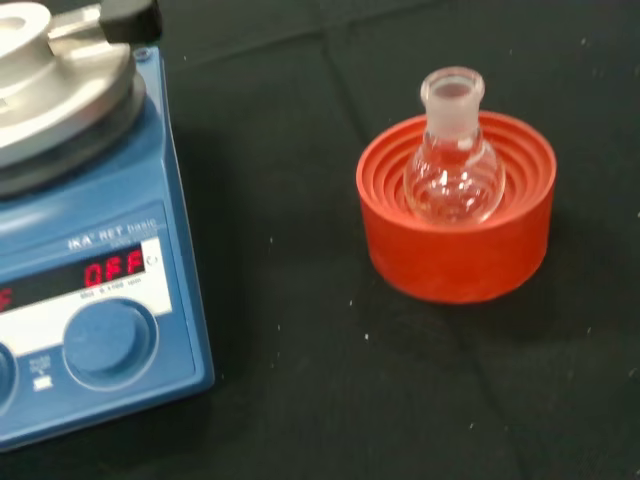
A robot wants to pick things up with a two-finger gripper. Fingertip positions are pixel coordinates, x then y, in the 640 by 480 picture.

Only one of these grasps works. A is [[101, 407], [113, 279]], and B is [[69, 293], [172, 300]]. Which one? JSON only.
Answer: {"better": "A", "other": "slips"}

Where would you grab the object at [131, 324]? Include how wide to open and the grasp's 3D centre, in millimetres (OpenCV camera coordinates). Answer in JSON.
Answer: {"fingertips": [[56, 390], [154, 293]], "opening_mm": 55, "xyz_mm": [-93, 43, 264]}

